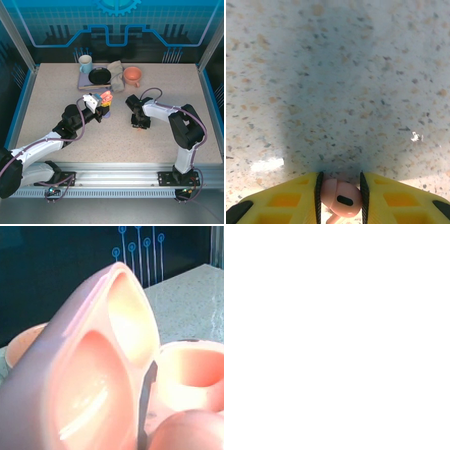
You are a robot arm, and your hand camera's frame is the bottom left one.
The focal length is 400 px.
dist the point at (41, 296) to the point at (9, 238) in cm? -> 10.5 centimeters
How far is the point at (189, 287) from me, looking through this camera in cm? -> 75.8 centimeters
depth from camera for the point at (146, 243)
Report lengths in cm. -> 73.9 centimeters
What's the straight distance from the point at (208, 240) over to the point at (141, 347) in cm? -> 82.0 centimeters
